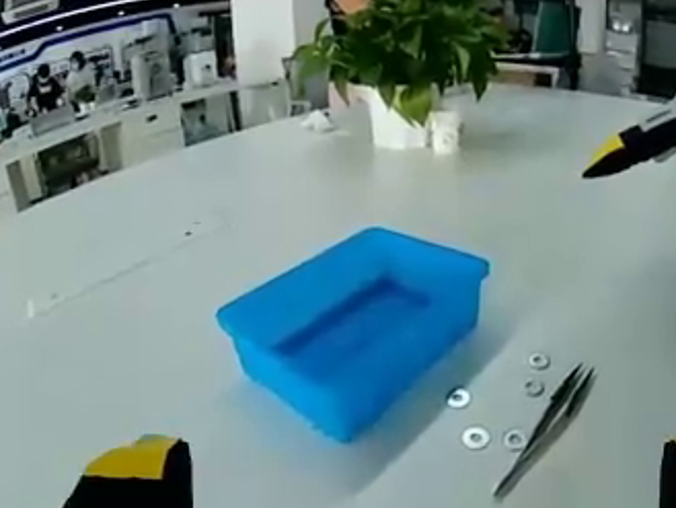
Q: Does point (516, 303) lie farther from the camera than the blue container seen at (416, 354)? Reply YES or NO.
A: YES
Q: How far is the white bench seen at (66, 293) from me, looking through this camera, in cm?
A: Roughly 45.3 cm
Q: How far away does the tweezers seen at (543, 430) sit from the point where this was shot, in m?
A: Roughly 0.221 m
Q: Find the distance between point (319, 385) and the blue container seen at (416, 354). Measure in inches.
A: Roughly 3.0 in
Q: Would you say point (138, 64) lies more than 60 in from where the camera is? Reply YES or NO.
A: YES
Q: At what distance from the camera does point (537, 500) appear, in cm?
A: Roughly 18.2 cm
